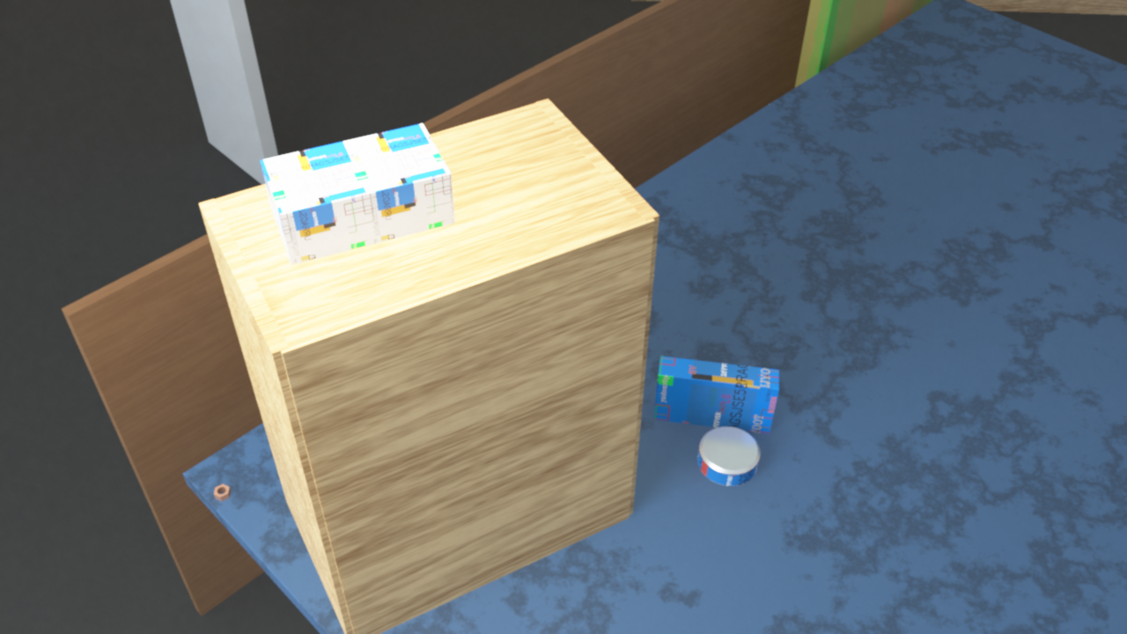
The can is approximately 0.3 feet in width.
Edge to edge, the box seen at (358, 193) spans 0.4 feet.
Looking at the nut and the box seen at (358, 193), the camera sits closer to the box.
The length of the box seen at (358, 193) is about 0.6 feet.
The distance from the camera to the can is 4.9 feet.
